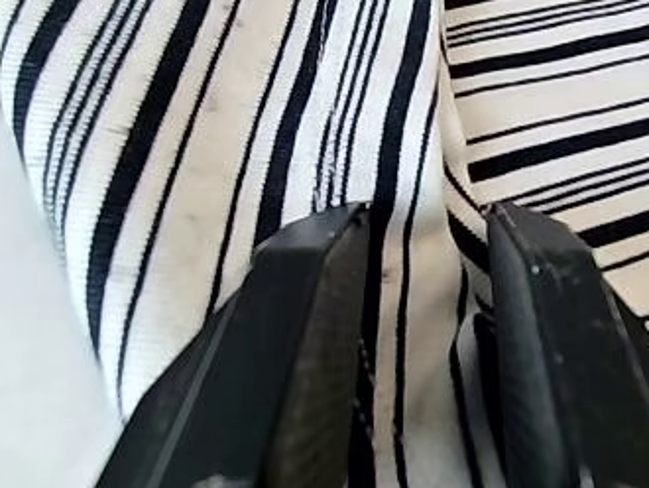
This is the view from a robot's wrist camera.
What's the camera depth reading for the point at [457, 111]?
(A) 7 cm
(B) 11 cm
B
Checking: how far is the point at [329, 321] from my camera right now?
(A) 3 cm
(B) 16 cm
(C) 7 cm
C
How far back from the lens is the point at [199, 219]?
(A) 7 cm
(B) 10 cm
B
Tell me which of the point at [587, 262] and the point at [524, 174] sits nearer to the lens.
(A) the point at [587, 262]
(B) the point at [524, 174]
A
